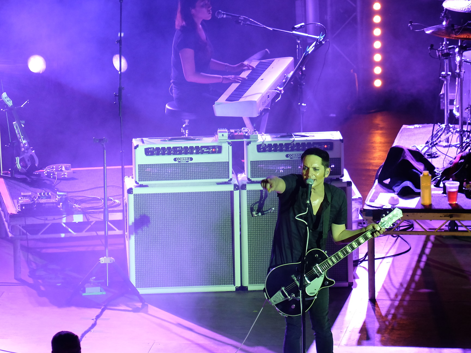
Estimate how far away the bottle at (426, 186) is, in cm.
3669.6
